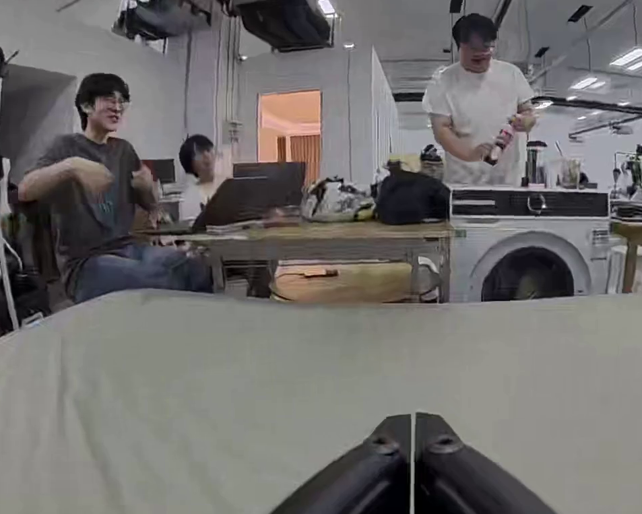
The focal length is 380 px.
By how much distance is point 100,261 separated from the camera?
1.300 meters

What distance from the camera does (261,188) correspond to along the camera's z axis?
1.372 metres

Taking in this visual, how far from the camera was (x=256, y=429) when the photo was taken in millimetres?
456

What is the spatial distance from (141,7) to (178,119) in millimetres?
1872

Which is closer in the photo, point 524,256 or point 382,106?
point 524,256

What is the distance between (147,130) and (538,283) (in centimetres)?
550.0

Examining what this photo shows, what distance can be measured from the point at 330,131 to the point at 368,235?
208.49 inches

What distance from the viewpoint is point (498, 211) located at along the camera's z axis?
1.137 m

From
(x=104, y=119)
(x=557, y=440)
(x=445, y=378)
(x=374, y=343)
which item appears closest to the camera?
(x=557, y=440)

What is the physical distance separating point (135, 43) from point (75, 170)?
482.4 centimetres

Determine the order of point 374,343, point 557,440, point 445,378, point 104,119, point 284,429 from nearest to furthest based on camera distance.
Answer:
point 557,440, point 284,429, point 445,378, point 374,343, point 104,119

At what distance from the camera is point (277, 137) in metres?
6.294

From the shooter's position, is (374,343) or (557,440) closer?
(557,440)

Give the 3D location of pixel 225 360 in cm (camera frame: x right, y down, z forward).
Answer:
(-17.5, 18.2, 66.4)

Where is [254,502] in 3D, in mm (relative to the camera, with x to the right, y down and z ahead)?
(-76, 239, 330)

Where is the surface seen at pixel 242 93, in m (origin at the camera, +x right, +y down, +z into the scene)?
(-1.407, -2.711, 6.083)

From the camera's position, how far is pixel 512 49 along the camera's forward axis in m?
7.097

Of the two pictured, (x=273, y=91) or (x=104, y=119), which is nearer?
(x=104, y=119)

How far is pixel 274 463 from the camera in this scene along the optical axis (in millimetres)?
389

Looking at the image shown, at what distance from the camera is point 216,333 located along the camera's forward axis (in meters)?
0.794

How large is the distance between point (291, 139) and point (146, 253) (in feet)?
16.918

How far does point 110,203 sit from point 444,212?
1245 mm

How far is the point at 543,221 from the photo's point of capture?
110.2 cm
